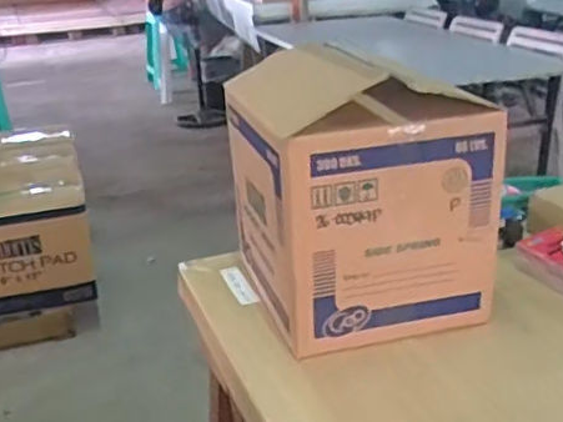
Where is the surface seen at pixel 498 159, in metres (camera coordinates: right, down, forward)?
(0.285, -0.068, 0.912)

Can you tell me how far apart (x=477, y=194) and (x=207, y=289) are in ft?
1.547

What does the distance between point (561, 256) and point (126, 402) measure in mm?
1993

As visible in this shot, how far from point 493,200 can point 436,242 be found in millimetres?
95

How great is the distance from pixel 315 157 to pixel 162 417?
198.5cm

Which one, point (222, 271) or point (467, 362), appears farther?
point (222, 271)

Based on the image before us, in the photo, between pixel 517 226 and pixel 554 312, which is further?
pixel 517 226

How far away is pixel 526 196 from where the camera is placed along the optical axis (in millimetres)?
1323

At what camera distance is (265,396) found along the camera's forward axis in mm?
878

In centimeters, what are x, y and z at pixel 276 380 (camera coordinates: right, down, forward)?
(-0.6, 22.0, 90.6)

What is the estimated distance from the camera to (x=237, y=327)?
104.1 cm

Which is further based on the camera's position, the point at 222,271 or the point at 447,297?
the point at 222,271

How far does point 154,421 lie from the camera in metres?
2.570

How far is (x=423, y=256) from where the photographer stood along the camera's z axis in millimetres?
942

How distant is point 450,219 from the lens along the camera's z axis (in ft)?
3.058

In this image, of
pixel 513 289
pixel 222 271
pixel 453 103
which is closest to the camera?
pixel 453 103

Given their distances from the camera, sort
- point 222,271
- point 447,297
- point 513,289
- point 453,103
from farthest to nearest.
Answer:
point 222,271
point 513,289
point 447,297
point 453,103

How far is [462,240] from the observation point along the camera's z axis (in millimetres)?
948

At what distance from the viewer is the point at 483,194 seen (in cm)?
92.2

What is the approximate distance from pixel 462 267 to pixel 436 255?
4.8cm

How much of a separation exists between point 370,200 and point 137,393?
2.095 metres

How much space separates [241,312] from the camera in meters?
1.082

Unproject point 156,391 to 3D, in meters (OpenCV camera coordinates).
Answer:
(-0.494, 0.714, 2.755)
